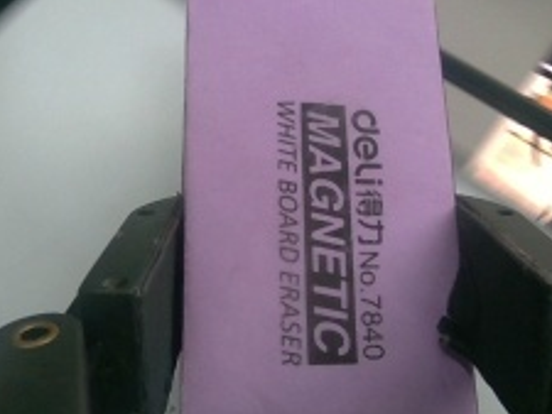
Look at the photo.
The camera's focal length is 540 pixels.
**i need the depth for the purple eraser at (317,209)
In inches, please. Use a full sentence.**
Relative to the camera, the purple eraser at (317,209) sits at a depth of 3.7 in.

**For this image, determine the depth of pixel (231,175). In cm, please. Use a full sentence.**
Seen from the camera, pixel (231,175) lies at a depth of 9.3 cm.

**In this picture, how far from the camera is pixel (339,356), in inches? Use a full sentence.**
Seen from the camera, pixel (339,356) lies at a depth of 3.5 in.

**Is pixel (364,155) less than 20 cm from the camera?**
Yep

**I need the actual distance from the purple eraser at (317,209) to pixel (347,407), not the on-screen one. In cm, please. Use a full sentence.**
distance from the purple eraser at (317,209) to pixel (347,407) is roughly 3.4 cm

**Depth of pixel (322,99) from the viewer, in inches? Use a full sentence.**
Pixel (322,99) appears at a camera distance of 3.8 in.

